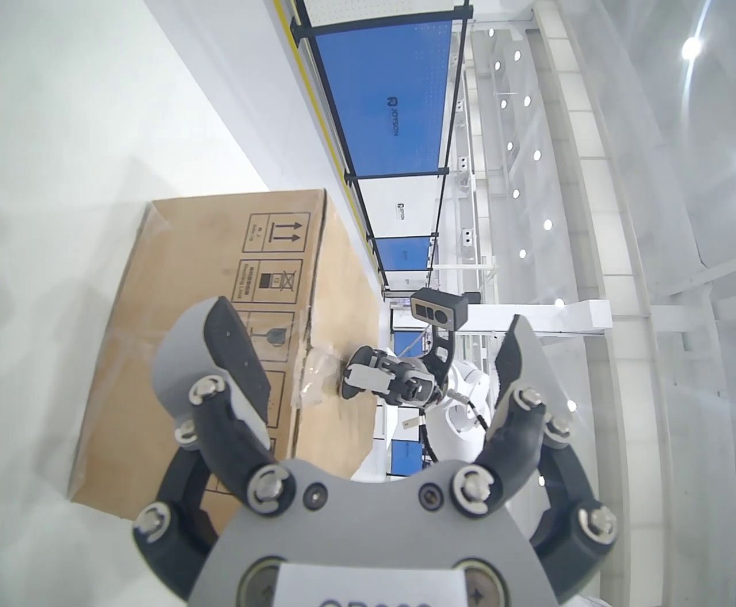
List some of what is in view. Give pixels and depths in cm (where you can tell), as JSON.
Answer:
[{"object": "crinkled tape", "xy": [313, 380]}, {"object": "box", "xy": [191, 277], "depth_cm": 19.0}]

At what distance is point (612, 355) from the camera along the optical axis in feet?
15.215

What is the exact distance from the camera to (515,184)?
6.400m

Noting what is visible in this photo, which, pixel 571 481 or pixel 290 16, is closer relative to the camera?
pixel 571 481

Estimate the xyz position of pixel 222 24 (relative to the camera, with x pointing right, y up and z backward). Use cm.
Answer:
(-66.6, 121.2, -109.3)

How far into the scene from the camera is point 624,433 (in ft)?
14.373

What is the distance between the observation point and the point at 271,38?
1.475 m

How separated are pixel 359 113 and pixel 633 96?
5.117 meters

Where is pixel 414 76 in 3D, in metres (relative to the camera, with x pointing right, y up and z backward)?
(0.295, 1.723, -2.013)

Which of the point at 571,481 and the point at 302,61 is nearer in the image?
the point at 571,481

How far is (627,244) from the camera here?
4.721 m

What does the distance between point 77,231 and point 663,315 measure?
6584 mm

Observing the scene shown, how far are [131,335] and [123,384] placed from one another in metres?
0.033

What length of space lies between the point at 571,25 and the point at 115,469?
8.379 meters

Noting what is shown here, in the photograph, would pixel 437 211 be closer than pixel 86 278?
No

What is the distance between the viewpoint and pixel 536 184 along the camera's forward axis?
593.9 cm

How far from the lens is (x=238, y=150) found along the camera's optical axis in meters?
0.349

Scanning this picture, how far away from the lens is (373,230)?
13.300ft
